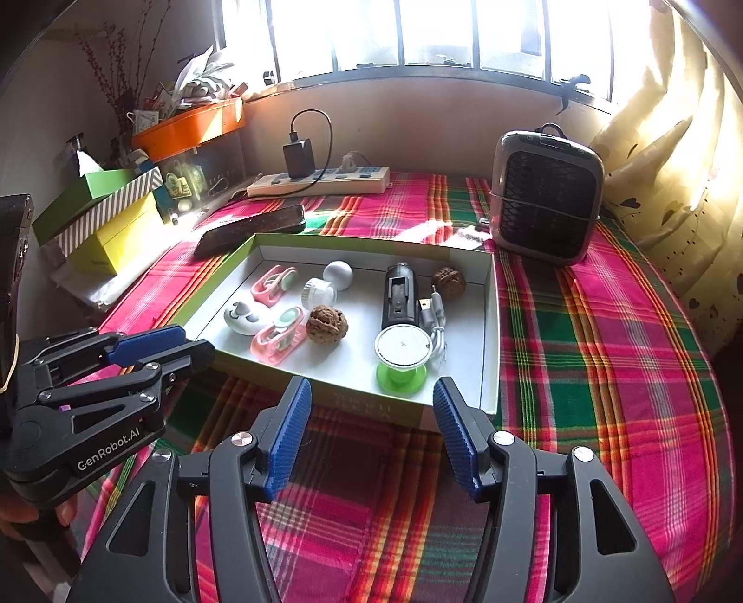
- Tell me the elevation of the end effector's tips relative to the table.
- 0.049 m.
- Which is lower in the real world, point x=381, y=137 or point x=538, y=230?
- Point x=538, y=230.
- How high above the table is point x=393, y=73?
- 0.200 m.
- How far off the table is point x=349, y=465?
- 0.000 m.
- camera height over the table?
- 0.165 m.
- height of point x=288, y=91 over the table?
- 0.193 m.
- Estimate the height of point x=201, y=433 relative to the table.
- 0.000 m.
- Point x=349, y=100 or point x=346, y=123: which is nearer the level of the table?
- Point x=346, y=123.
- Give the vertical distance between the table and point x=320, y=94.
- 0.171 m.
